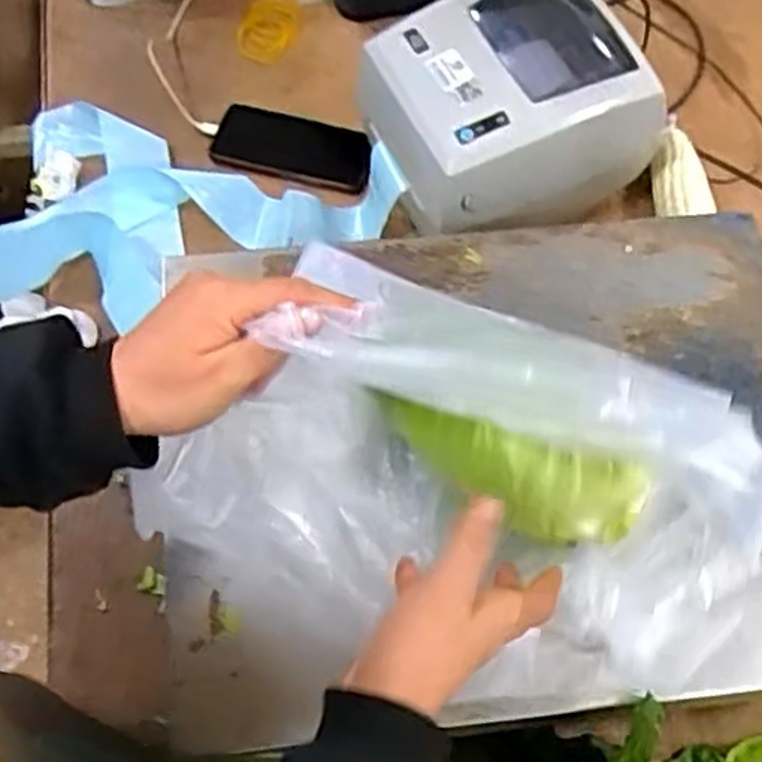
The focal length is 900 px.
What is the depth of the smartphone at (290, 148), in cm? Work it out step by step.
Opposite edges: (215, 131), (370, 166)
Actual span across the line of sight ≈ 16.3 cm
Apparent span = sqrt((370 - 215)^2 + (166 - 131)^2) = 159 px
Distance = focal length * actual span / apparent span = 900 * 16.3 / 159 = 92.3 cm
